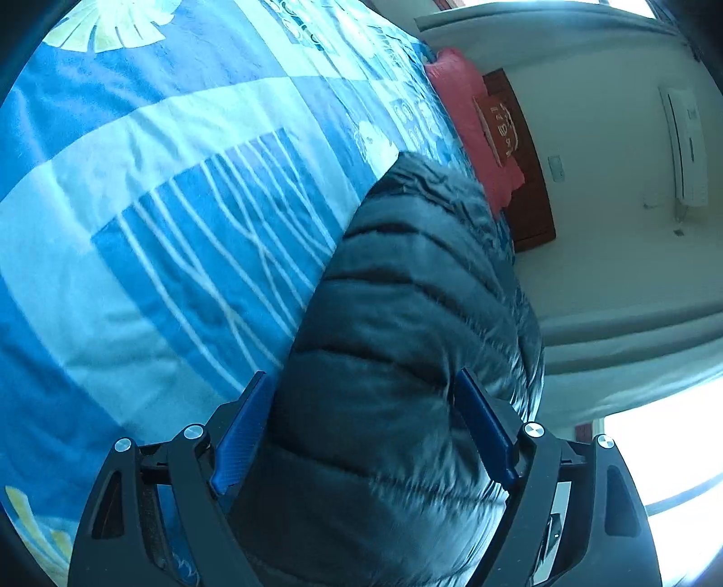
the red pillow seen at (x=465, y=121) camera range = 916 mm
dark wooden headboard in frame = yes
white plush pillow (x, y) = not in this picture
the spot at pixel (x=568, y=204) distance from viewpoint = 1322 mm
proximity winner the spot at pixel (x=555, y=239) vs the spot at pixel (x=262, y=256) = the spot at pixel (x=262, y=256)
